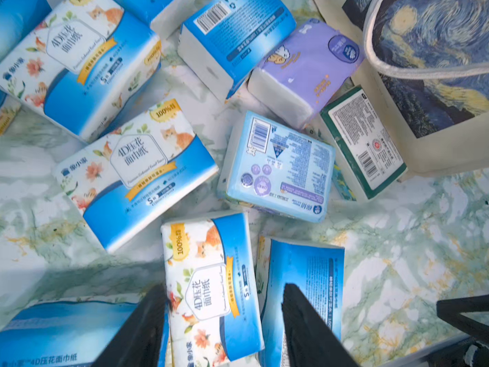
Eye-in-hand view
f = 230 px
<question>Shove the lilac pack at (303, 64) toward the white-and-orange pack at (211, 265): does it go left or right in this picture?</question>
<answer>Left.</answer>
<question>If the white-and-orange pack at (211, 265) slides left in the image, does the sideways gap between it and the green-white pack at (369, 143) get smaller?</question>
<answer>No.</answer>
<question>If the lilac pack at (303, 64) were removed, would the number of items to the right of the gripper, from the camera's view, go down?</question>
<answer>Yes.</answer>
<question>Would turning the camera to the left make the green-white pack at (369, 143) drift toward the edge of the frame?</question>
<answer>Yes.</answer>
